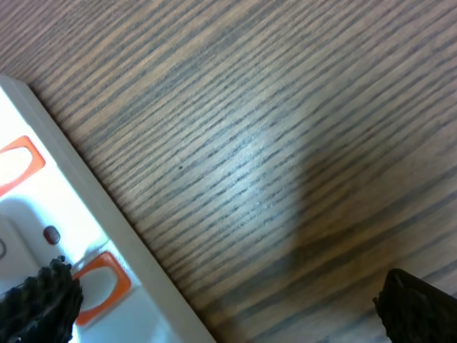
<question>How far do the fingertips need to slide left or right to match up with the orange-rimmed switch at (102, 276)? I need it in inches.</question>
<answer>Left 1.8 inches.</answer>
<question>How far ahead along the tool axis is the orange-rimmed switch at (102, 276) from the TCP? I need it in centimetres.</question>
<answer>0.9 centimetres.</answer>
